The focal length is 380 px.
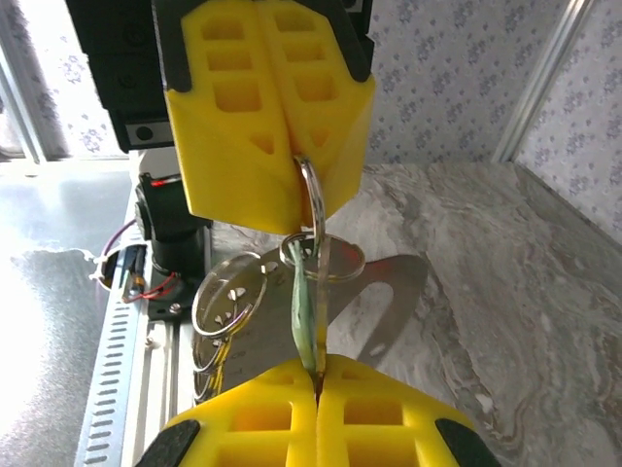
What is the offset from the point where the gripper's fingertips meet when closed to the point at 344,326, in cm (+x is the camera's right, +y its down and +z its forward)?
(4.0, 8.3, 39.6)

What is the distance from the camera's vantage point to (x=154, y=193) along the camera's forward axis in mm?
423

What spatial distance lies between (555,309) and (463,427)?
59.6 centimetres

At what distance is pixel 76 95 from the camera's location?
2.151ft

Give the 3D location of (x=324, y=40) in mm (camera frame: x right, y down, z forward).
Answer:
(3, -50, 98)

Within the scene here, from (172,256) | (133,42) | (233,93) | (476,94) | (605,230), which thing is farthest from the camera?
(476,94)

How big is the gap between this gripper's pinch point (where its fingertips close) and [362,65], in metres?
0.079

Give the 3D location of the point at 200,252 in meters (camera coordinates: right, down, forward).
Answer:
(-0.151, 0.025, 0.513)

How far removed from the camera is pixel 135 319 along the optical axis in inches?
18.26

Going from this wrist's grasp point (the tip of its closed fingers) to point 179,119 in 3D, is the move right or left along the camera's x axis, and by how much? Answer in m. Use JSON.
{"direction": "left", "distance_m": 0.030}

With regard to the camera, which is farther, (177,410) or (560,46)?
(560,46)

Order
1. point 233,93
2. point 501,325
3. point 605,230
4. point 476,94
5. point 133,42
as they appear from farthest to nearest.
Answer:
point 476,94
point 605,230
point 501,325
point 133,42
point 233,93

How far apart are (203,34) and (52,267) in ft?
1.758

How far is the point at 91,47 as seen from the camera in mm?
115

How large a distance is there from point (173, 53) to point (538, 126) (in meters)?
0.979

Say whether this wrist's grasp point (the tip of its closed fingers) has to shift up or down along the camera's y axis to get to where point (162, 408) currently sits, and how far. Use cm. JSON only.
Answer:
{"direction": "down", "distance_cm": 14.4}

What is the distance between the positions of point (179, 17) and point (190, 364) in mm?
403

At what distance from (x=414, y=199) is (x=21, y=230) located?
25.72 inches

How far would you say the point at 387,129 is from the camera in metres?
0.839

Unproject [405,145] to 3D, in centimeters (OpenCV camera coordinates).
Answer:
(21.7, -20.5, 87.9)

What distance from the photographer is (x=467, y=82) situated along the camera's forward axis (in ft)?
2.656

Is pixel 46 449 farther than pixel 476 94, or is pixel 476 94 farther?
pixel 476 94

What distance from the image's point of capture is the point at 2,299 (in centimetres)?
46.3

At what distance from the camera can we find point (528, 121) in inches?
34.69

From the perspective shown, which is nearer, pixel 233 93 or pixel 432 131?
pixel 233 93

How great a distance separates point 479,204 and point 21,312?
755 mm

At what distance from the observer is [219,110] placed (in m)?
0.082
